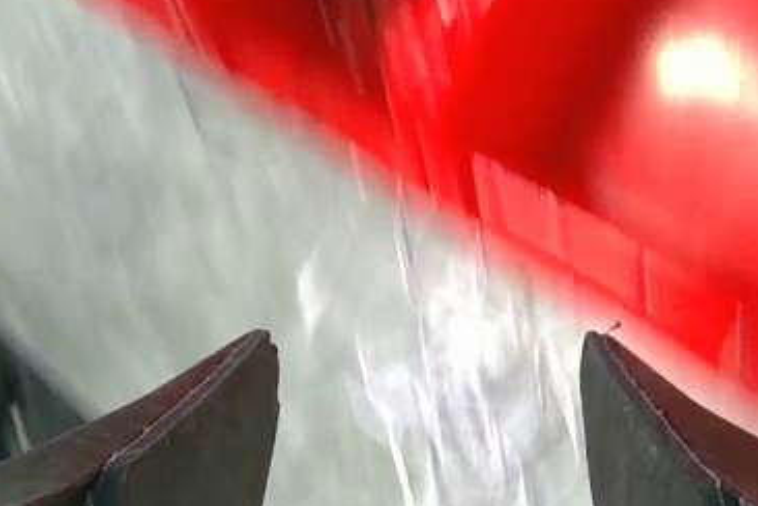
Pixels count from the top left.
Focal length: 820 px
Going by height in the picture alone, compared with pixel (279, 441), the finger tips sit higher.
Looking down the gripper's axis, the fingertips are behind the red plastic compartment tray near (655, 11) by 14.8 centimeters.
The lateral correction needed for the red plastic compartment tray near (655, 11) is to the right.
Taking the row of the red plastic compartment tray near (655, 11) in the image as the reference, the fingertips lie below it.
